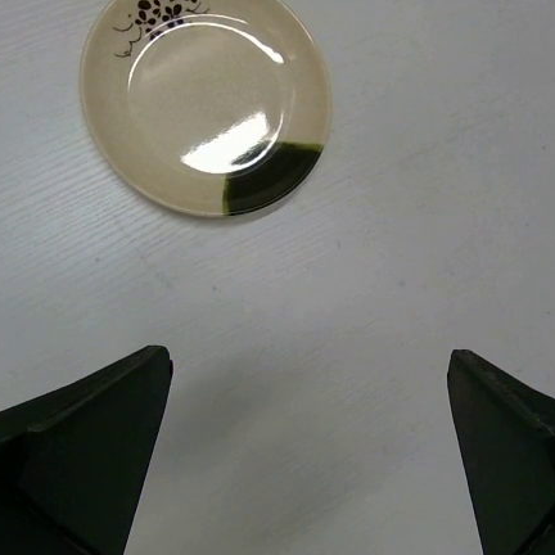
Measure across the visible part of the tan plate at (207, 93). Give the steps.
Physical size ≈ 15.6 cm
Edges: (82, 102), (329, 102)
Apparent size = 329 - 82 = 247 px
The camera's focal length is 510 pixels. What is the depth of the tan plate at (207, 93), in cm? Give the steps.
Depth = focal length · physical size / apparent size = 510 · 15.6 / 247 = 32.2 cm
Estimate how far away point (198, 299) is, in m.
0.328
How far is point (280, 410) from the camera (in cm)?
34.6
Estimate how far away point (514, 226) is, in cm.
38.9
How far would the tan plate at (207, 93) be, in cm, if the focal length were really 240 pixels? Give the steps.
Depth = focal length · physical size / apparent size = 240 · 15.6 / 247 = 15.2 cm
